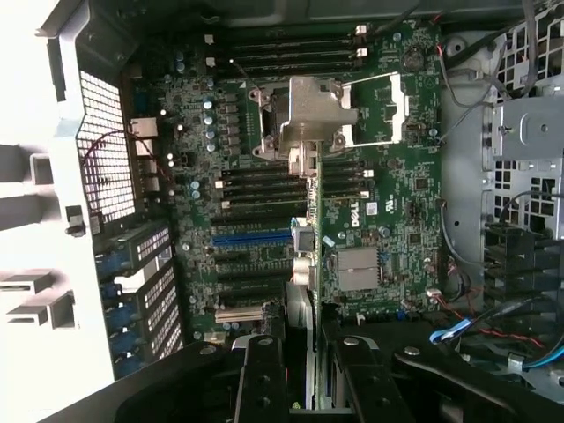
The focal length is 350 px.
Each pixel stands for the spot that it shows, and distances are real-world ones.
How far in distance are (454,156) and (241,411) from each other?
379mm

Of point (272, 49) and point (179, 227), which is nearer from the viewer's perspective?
point (272, 49)

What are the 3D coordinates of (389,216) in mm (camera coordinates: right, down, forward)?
(114, 0, 368)

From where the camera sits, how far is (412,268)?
37.7 cm

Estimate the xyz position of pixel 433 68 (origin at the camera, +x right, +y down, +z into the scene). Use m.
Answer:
(0.153, -0.149, 0.346)

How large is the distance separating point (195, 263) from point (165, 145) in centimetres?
12.6

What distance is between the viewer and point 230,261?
0.365 meters

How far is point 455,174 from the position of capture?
1.244ft

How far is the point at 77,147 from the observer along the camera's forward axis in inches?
8.07

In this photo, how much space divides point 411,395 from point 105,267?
0.218 meters

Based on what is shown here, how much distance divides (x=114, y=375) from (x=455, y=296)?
0.342m

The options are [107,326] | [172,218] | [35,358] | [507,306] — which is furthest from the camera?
[35,358]

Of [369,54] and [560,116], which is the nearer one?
[560,116]

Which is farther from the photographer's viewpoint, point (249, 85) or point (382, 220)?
point (382, 220)

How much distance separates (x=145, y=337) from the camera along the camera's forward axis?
270 millimetres

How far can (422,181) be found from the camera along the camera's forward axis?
363mm

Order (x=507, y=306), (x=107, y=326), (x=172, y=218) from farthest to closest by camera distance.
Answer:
1. (x=172, y=218)
2. (x=507, y=306)
3. (x=107, y=326)

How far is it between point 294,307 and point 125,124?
0.253 metres

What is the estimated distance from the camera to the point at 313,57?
33.9 cm

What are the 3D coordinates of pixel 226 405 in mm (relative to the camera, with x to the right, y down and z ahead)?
(-16, 54, 98)

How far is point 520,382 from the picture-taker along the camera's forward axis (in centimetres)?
30.7

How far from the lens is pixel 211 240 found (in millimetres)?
365

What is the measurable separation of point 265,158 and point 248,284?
0.444 ft
